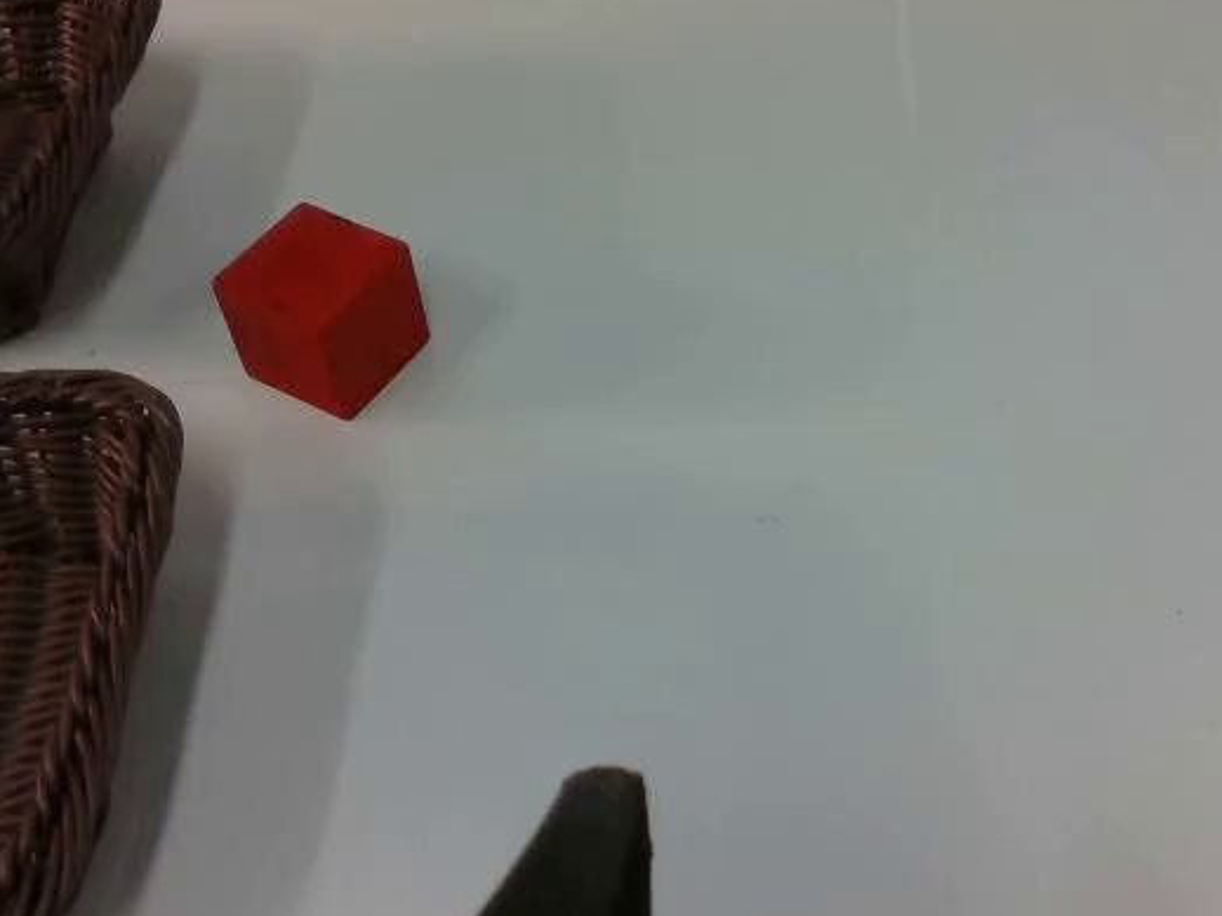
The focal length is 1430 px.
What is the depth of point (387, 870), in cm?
41.2
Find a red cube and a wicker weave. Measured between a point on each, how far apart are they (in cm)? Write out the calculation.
Red cube: pixel (319, 297), depth ≈ 49.9 cm
Wicker weave: pixel (67, 450), depth ≈ 45.6 cm
Offset across the image ≈ 8.6 cm
Depth offset = 49.9 - 45.6 = 4.3 cm
Total distance = sqrt(offset across the image^2 + depth offset^2) = sqrt(8.6^2 + 4.3^2) = 9.6 cm
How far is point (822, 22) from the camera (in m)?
0.679
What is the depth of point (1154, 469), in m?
0.498
